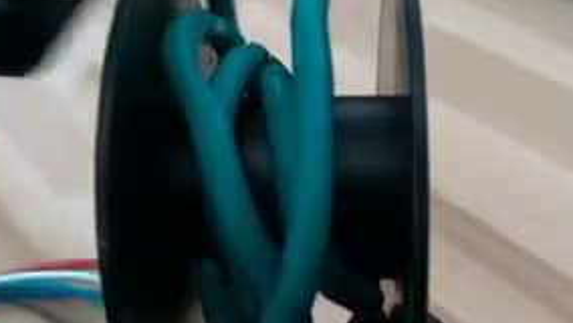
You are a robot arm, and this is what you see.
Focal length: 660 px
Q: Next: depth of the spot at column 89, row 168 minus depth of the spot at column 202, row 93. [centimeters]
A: 30.7
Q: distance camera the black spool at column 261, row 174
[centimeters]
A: 9.8
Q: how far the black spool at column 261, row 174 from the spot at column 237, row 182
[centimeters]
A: 0.7
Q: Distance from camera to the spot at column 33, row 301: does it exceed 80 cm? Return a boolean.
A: false
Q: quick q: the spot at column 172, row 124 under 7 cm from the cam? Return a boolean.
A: false
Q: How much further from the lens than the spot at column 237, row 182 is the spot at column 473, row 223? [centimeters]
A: 20.8
